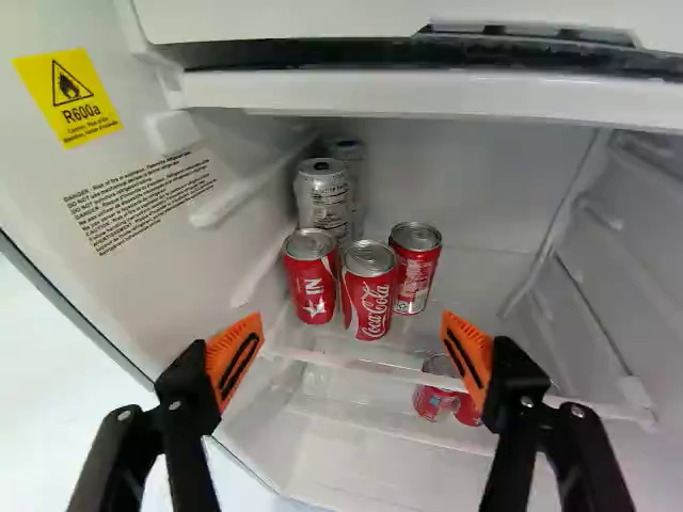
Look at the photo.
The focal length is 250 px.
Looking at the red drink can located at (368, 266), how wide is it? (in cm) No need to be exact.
5 cm wide.
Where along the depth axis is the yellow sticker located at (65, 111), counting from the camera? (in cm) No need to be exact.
About 10 cm from the camera.
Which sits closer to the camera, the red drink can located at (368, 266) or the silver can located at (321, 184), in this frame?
The red drink can is closer to the camera.
